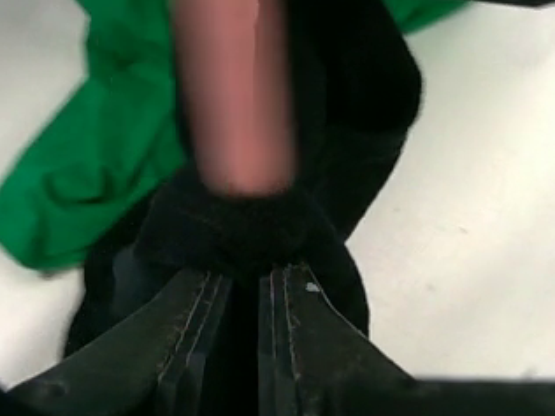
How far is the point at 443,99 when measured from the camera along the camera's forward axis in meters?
0.562

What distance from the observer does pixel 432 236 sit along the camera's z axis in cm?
51.5

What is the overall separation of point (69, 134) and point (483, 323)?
33.6 centimetres

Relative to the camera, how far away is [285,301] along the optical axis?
0.358 feet

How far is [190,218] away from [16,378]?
0.390m

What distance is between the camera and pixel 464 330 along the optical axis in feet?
1.599

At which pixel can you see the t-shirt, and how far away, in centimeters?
(237, 225), 12.6 centimeters

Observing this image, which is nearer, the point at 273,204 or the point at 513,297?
the point at 273,204

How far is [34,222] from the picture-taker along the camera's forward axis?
0.482 metres

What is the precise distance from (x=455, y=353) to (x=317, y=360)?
0.421 m

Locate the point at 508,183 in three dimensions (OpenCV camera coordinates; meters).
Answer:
(0.180, -0.019, 0.534)

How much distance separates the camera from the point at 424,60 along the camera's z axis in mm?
577

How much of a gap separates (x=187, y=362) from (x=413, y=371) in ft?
1.370

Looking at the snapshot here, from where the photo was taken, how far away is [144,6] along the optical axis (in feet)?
1.703

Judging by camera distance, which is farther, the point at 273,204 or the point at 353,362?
the point at 273,204

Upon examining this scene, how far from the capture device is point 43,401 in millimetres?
68

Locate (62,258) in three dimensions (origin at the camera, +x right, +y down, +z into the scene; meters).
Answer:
(-0.154, 0.036, 0.491)

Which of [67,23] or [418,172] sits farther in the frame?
[67,23]
